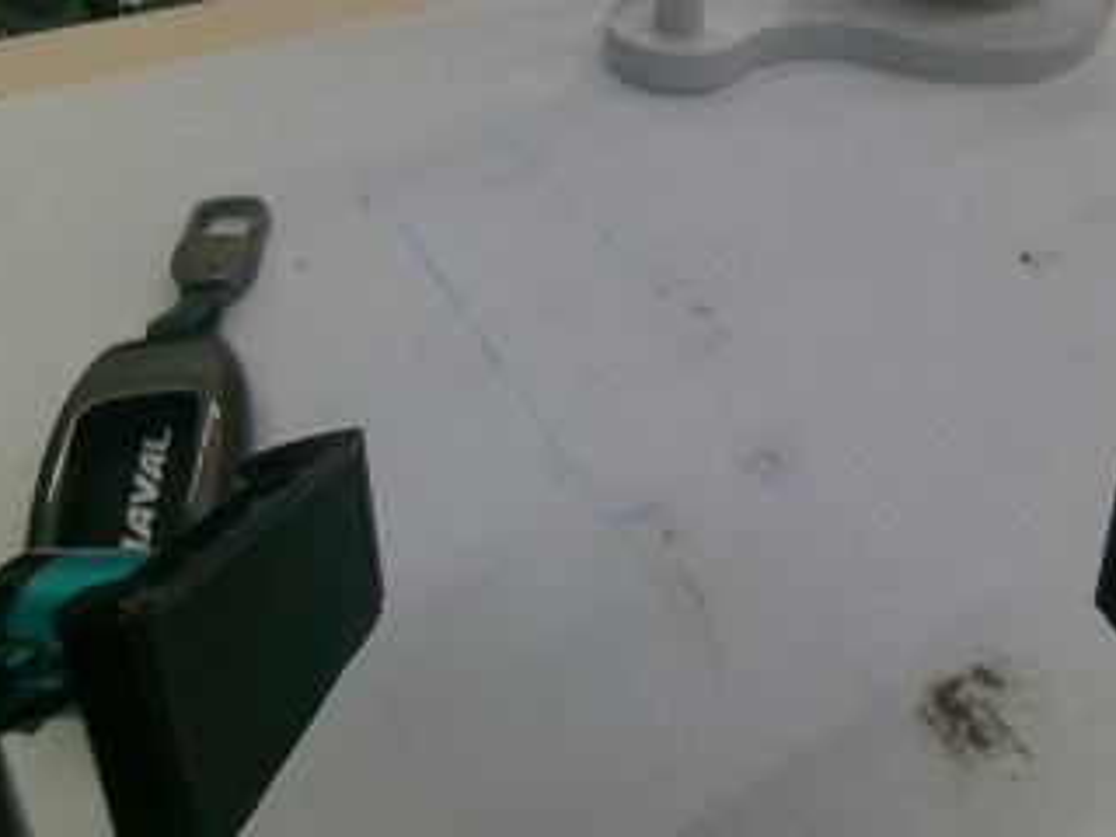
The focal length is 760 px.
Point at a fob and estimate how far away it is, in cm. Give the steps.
Pixel: (151, 437)
Opposite edges: (99, 357), (249, 412)
Size in the image = √((249 − 99)² + (412 − 357)²) = 160 px
Physical size ≈ 3.9 cm
Depth = focal length × physical size ÷ size in the image = 760 × 3.9 ÷ 160 = 18.5 cm
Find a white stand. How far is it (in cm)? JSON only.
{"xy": [985, 43], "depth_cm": 31.3}
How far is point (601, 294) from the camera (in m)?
0.227
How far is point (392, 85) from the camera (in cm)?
28.8
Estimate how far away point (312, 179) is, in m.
0.251
